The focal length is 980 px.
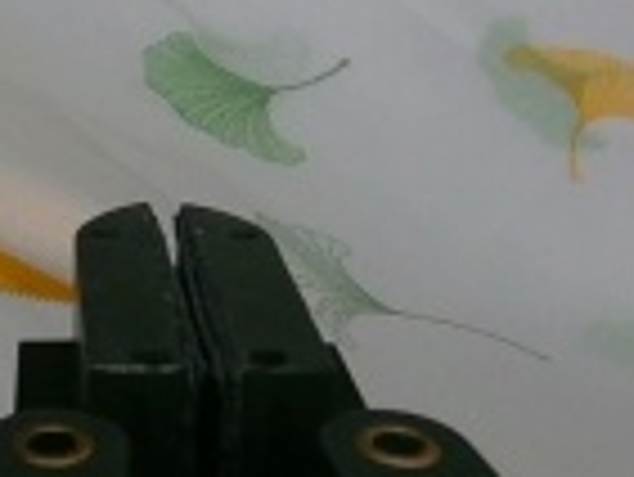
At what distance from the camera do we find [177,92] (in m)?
0.255

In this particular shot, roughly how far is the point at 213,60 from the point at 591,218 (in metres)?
0.103

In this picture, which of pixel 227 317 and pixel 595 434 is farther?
pixel 595 434

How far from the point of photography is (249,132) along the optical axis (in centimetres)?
25.3

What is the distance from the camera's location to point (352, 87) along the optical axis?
0.275 metres

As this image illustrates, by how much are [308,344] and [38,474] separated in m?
0.025

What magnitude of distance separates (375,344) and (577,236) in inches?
2.64

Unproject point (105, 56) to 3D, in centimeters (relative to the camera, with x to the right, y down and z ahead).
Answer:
(-5.6, -4.9, 25.7)

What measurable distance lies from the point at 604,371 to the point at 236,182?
9.1 centimetres

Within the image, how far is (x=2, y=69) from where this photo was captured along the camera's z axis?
243mm

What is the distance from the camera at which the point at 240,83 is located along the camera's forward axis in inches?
10.41

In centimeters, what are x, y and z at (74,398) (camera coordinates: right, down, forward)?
(-2.1, 1.4, 8.3)

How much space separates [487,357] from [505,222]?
4.2cm

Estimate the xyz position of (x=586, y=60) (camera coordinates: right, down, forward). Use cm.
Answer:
(7.5, -5.2, 31.0)

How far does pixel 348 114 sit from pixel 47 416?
0.202 m

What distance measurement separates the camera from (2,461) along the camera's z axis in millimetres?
67

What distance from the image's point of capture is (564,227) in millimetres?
261

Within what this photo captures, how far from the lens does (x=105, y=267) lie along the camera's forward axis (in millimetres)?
90

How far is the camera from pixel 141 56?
0.261 m
